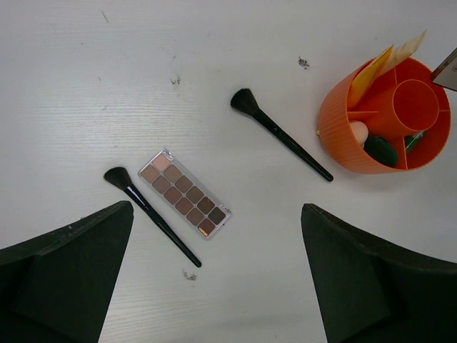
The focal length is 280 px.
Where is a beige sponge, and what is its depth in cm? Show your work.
Pixel: (358, 131)
Edges: (355, 120), (365, 141)
Apparent span = √((365 - 355)² + (141 - 120)²) = 23 px
Physical span ≈ 2.9 cm
Depth = focal length × physical span / apparent span = 280 × 2.9 / 23 = 35.3 cm
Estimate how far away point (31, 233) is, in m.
0.348
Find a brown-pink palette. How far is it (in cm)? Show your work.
Pixel: (184, 194)
Edges: (150, 160), (221, 227)
Apparent span = √((221 - 150)² + (227 - 160)²) = 98 px
Physical span ≈ 13.1 cm
Depth = focal length × physical span / apparent span = 280 × 13.1 / 98 = 37.4 cm
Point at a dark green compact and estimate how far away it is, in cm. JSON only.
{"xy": [380, 150], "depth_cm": 34.7}
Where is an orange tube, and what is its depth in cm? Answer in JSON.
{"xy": [371, 75], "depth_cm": 31.6}
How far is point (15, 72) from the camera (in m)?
0.361
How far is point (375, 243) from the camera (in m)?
0.089
